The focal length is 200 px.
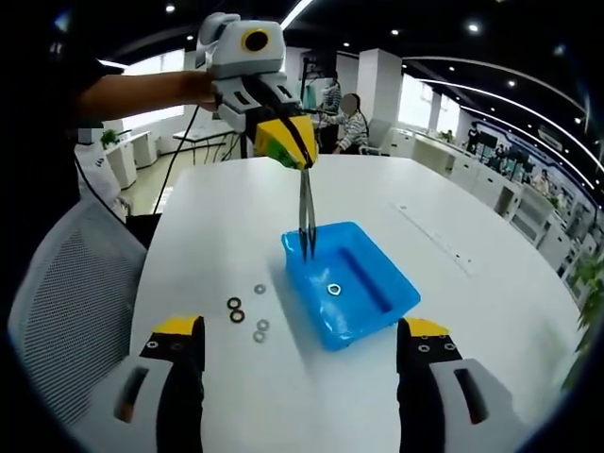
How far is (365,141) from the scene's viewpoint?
191.5 centimetres

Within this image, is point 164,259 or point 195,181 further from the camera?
point 195,181

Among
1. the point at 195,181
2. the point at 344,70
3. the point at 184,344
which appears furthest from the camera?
the point at 344,70

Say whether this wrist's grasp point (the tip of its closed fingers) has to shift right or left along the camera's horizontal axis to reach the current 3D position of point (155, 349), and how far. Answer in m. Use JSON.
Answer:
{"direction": "left", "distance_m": 0.071}

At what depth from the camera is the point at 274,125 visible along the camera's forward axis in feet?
0.458

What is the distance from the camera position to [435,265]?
1.024 ft

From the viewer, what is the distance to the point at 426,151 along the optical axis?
243.2 centimetres

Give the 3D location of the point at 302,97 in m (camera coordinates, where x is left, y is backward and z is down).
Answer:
(0.008, -1.611, -1.279)

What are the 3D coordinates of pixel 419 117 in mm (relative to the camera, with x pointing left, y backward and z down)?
(-3090, -4018, -3016)

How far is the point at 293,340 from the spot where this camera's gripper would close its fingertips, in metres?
0.101

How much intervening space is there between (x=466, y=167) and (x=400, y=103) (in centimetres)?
303.7

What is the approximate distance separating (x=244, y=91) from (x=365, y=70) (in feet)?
14.962

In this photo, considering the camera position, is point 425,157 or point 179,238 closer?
point 179,238

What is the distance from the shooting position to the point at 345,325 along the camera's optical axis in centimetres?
22.0

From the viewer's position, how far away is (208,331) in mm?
197

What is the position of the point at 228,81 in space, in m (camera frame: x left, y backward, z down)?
(0.073, -0.145, -0.146)

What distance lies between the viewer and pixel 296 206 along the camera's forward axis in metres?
0.450

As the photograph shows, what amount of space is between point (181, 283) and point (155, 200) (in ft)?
7.604

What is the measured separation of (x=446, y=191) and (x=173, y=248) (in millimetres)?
921

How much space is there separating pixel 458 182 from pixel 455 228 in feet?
7.247

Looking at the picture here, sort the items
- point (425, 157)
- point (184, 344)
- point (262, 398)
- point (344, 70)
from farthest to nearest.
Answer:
1. point (344, 70)
2. point (425, 157)
3. point (262, 398)
4. point (184, 344)

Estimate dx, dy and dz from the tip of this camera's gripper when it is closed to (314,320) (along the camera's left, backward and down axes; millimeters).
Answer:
(-9, -89, 42)

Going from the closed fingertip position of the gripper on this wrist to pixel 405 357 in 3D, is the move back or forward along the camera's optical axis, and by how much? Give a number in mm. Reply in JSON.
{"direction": "back", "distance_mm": 55}

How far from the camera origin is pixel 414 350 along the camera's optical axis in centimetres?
6.7

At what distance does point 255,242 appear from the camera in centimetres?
33.9

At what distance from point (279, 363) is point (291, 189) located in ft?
1.391

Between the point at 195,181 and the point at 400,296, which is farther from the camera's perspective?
the point at 195,181
